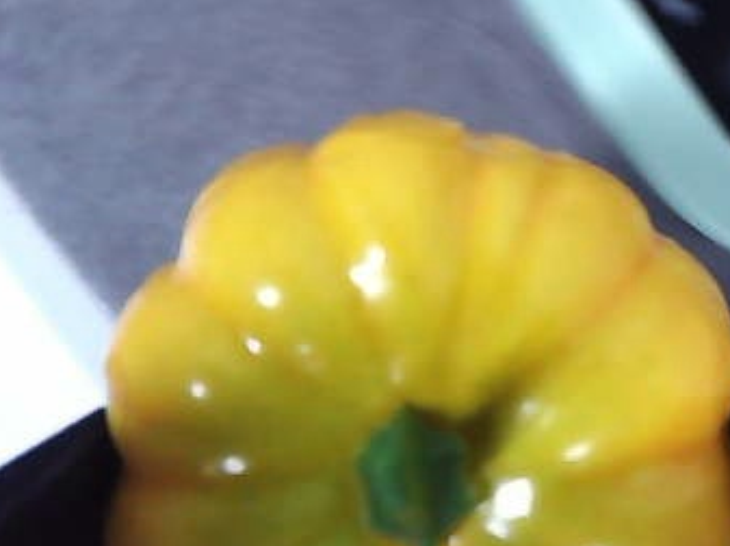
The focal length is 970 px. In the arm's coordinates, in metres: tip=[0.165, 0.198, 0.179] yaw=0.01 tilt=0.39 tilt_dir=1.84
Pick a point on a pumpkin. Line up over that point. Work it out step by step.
Pumpkin: pixel (429, 412)
Where the gripper would land: (430, 437)
Gap right in the picture ≈ 0.002 m
Gap up in the picture ≈ 0.009 m
Picture right, in the arm's axes = (cos(yaw), sin(yaw)) = (cos(0.01), sin(0.01)) = (1.000, 0.010)
Picture up, in the arm's axes = (-sin(yaw), cos(yaw)) = (-0.010, 1.000)
Move = gap right × picture right + gap up × picture up = 0.002 × (1.000, 0.010) + 0.009 × (-0.010, 1.000) = (0.002, 0.009) m
Target = tip + move = (0.165, 0.198) + (0.002, 0.009) = (0.167, 0.207) m
Distance to move = √(0.002² + 0.009²) = 0.009 m
Lined up before moving (within 0.02 m)? 0.009 < 0.02, so yes
